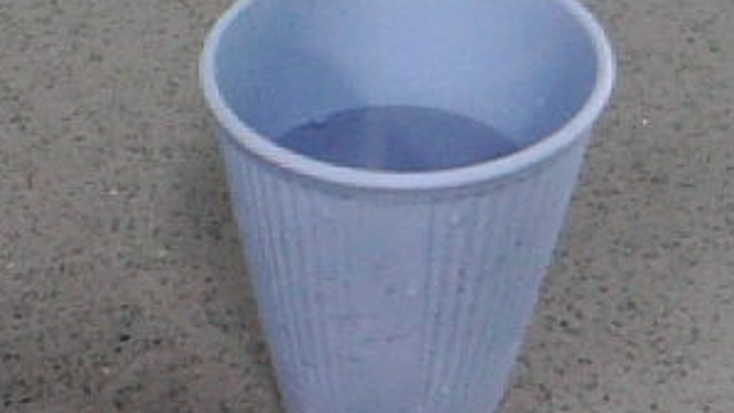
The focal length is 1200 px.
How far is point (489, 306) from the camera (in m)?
0.248
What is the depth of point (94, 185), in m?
0.391
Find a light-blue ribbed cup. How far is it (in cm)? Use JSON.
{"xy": [398, 242], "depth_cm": 22.7}
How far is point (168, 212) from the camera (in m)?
0.378
